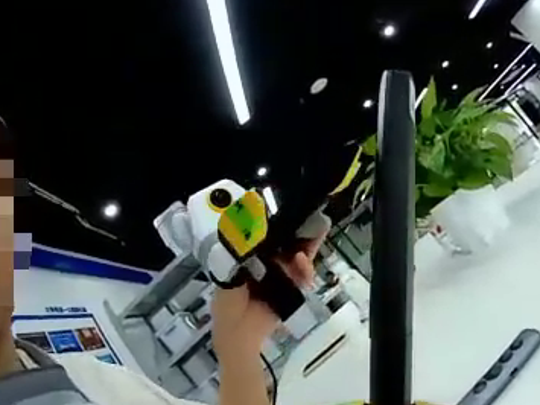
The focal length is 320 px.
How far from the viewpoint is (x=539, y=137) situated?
12.413 feet

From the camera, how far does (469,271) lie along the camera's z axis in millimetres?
485

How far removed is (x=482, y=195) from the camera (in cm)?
54.4

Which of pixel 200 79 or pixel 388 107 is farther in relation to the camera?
pixel 200 79

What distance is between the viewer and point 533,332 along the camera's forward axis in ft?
0.544

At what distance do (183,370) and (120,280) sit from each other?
42.60 inches

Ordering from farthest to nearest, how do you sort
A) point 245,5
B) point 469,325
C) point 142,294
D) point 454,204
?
1. point 142,294
2. point 245,5
3. point 454,204
4. point 469,325

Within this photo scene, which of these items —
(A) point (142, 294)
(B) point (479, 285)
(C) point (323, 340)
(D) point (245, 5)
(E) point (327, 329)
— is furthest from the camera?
(A) point (142, 294)

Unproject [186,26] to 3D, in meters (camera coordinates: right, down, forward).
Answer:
(-0.747, -1.330, 2.143)

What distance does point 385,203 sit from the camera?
0.091 metres

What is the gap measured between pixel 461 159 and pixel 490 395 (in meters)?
0.470

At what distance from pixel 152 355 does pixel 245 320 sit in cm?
270.6

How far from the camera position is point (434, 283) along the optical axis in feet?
2.014

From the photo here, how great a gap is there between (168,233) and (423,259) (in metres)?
2.211

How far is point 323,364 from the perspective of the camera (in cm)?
73.7

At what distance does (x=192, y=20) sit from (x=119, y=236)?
93.65 inches

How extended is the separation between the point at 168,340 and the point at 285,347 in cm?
104.1

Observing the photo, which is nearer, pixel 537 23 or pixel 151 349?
pixel 151 349

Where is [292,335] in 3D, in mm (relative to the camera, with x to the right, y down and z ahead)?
(142, 1022, 2341)

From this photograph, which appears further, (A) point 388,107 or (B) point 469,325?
(B) point 469,325

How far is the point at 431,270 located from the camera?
0.767m

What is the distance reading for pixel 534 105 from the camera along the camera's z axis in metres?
3.825

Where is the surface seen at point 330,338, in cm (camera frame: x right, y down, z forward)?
(19.7, 47.3, 103.1)
